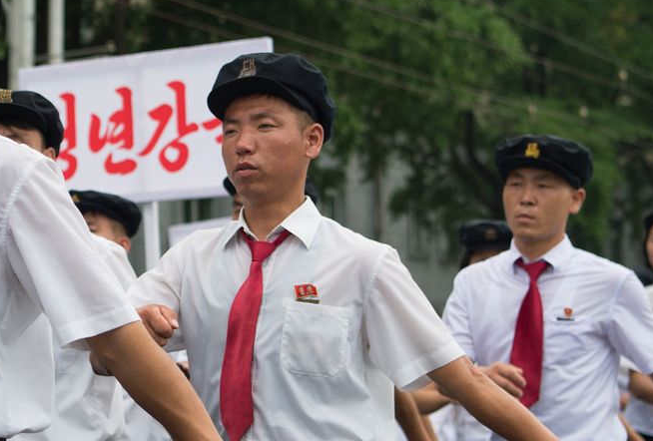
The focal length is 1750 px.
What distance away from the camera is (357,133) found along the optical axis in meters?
25.5

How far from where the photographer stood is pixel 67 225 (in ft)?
12.5

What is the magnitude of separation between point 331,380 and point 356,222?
3700 centimetres

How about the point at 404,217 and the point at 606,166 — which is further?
the point at 404,217

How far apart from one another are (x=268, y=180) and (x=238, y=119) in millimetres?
244

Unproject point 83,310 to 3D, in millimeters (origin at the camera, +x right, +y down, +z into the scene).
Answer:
(-521, 194, 3722)

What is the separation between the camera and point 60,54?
65.0 ft

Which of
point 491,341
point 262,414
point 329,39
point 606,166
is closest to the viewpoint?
point 262,414

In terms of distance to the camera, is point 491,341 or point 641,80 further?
point 641,80

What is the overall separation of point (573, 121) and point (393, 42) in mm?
5494

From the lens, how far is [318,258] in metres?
5.35

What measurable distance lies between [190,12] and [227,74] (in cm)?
1960

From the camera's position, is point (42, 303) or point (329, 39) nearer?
point (42, 303)

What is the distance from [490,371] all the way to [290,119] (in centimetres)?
124

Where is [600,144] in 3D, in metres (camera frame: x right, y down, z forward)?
(4.93, -1.37, 32.10)

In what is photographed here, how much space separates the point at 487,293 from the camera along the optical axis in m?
7.16

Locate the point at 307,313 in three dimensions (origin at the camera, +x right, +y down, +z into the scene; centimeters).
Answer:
(-6, 28, 527)

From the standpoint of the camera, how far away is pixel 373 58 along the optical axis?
27483 millimetres

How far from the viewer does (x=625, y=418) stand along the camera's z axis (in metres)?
12.9

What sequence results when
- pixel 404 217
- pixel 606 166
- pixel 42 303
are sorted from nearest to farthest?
pixel 42 303
pixel 606 166
pixel 404 217

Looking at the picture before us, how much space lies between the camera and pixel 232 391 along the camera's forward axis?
5.21m

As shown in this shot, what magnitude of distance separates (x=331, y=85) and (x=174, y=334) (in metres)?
20.2

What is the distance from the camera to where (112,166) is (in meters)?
12.1
